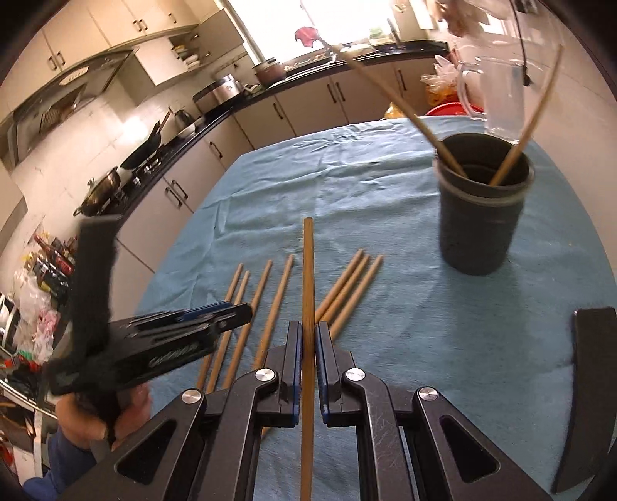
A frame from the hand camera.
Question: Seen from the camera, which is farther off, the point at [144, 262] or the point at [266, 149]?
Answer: The point at [144, 262].

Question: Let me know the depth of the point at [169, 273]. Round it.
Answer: ~37 cm.

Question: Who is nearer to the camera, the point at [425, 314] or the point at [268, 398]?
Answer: The point at [268, 398].

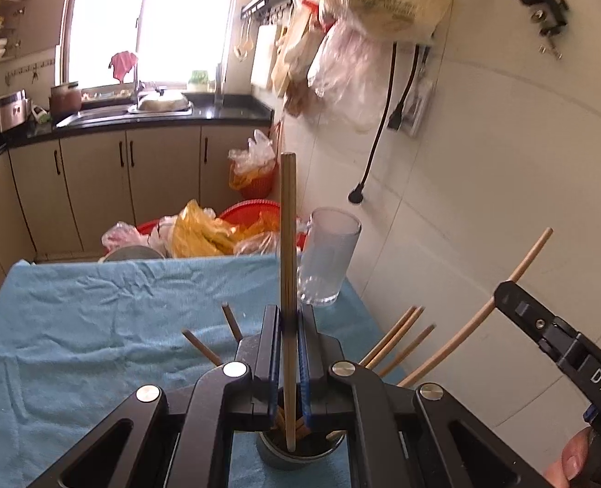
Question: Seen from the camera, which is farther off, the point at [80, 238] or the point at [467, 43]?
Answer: The point at [80, 238].

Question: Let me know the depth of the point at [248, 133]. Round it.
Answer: ~129 cm.

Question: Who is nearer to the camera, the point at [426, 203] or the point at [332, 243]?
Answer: The point at [332, 243].

